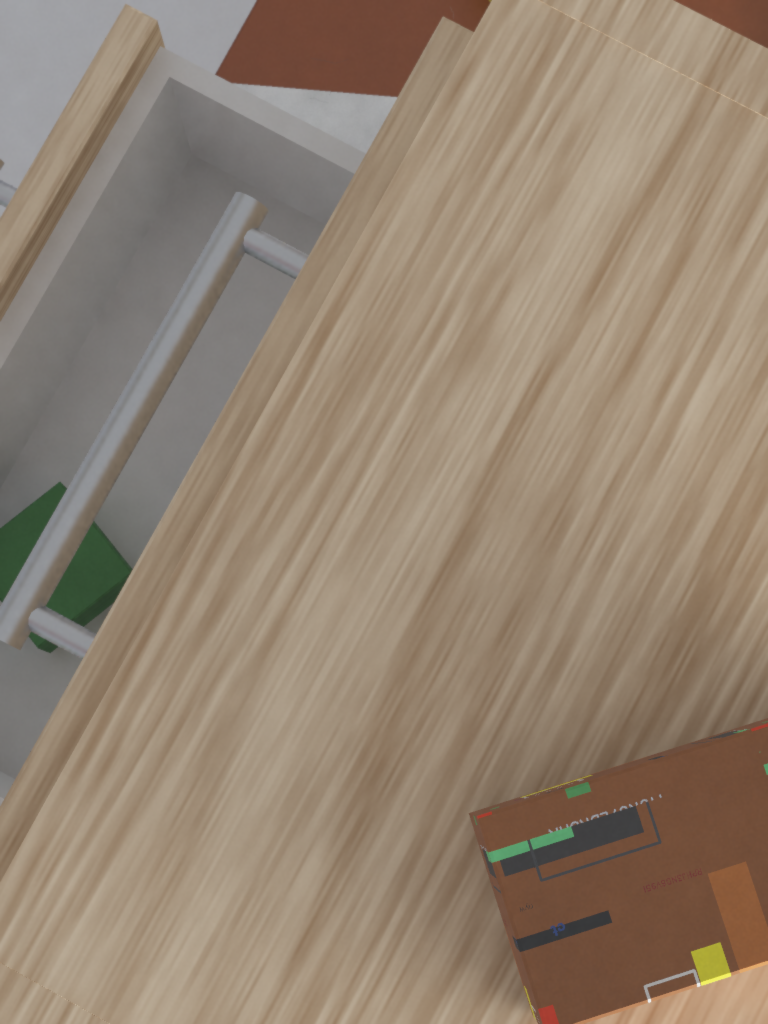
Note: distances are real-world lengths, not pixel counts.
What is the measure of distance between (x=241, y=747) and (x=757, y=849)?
0.410 ft

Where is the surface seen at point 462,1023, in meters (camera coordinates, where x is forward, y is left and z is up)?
(0.464, -0.019, -0.121)

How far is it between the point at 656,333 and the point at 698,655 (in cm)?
8.0

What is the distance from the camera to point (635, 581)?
0.478 metres

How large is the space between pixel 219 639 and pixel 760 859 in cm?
13.8

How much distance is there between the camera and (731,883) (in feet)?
1.410

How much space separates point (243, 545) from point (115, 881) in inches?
3.39

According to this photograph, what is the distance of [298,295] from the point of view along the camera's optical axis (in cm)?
50.6

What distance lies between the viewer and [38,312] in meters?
0.658

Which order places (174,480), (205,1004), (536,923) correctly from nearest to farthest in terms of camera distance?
(536,923) < (205,1004) < (174,480)

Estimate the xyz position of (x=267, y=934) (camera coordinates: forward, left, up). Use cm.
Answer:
(46.6, 2.8, -10.0)

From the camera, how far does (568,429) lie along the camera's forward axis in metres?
0.483

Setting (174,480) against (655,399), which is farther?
(174,480)

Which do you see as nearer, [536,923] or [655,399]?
[536,923]

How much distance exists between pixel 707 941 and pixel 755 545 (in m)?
0.102

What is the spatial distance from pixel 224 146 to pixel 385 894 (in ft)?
1.100

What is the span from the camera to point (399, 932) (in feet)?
1.531

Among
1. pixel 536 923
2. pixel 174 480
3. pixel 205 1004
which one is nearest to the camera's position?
pixel 536 923

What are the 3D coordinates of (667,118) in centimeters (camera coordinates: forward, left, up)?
(49.4, -7.1, 9.9)

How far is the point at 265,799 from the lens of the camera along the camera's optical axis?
471 mm

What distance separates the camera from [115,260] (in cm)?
71.8

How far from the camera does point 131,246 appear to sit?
28.71 inches
